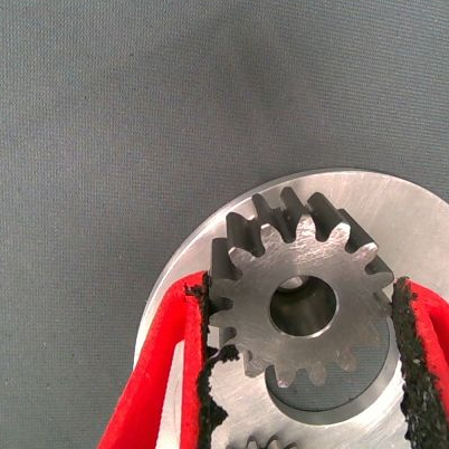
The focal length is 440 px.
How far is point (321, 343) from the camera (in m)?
0.100
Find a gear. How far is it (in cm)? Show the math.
Pixel: (298, 273)
Edges: (212, 285), (382, 289)
Size in the image = √((382 - 212)² + (289 - 285)²) = 170 px
Real size ≈ 3.7 cm
Distance = focal length × real size / size in the image = 440 × 3.7 / 170 = 9.6 cm
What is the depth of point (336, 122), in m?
0.148
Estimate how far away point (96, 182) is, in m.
0.135
